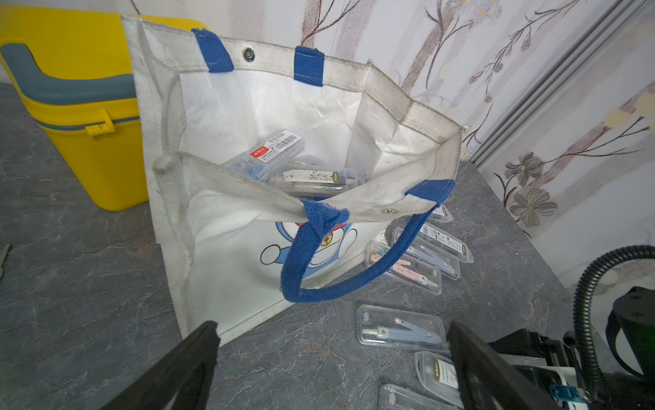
Operator question: is the canvas bag located at (212,127) on the right of the gripper?
No.
What 3D move, in the hand's own frame, puts the fingertips on the yellow box located at (64,50)?
Move 0.243 m left, 0.109 m up and 0.181 m forward.
In image terms, is the metal snap located at (249,53) left of the end effector?
Yes.
